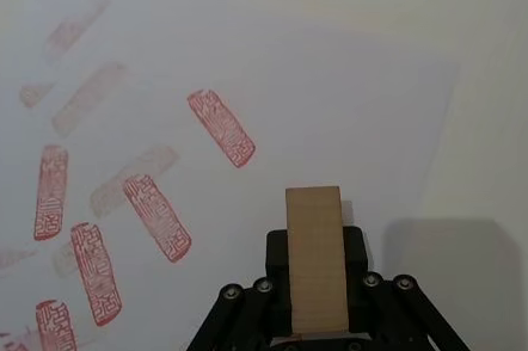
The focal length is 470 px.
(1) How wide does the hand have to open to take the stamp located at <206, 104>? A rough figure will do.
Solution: About 13 mm
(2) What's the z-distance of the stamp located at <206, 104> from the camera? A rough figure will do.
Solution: About 210 mm
